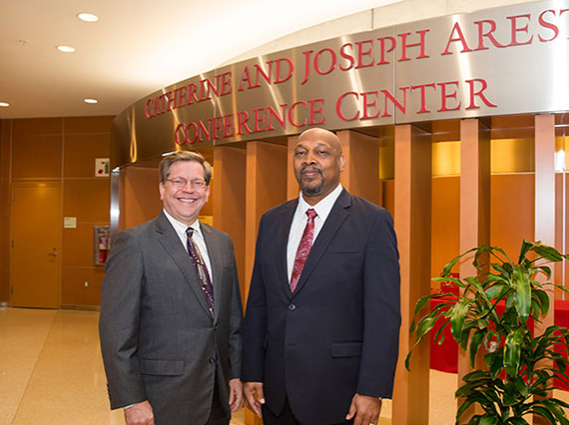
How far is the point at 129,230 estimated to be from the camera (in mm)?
2035

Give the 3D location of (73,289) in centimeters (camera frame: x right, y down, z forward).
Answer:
(-363, 132, 915)

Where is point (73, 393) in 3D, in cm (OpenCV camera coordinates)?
(-189, 162, 477)

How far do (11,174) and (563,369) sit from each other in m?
9.50

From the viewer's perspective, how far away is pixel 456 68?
3035 mm

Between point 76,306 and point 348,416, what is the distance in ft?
27.0

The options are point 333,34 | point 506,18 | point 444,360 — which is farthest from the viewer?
point 444,360

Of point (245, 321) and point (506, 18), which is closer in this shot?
point (245, 321)

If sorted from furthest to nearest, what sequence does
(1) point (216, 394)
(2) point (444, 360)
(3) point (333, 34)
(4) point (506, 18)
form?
(2) point (444, 360)
(3) point (333, 34)
(4) point (506, 18)
(1) point (216, 394)

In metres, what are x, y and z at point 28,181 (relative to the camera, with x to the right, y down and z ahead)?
(-4.53, -0.55, 9.45)

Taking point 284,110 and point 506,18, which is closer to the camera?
point 506,18

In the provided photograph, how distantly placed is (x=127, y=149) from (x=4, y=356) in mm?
2719

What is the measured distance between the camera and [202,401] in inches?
78.8

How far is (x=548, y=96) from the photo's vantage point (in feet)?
9.27

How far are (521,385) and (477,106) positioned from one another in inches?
59.0

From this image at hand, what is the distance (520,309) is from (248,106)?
97.0 inches

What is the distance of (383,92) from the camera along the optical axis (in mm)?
3273

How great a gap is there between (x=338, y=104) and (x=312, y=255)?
178 cm

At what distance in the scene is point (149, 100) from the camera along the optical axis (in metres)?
5.30

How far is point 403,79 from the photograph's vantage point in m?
3.20

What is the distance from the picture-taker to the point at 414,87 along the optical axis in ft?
10.4

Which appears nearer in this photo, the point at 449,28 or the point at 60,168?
the point at 449,28

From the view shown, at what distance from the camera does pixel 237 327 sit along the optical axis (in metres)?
2.26
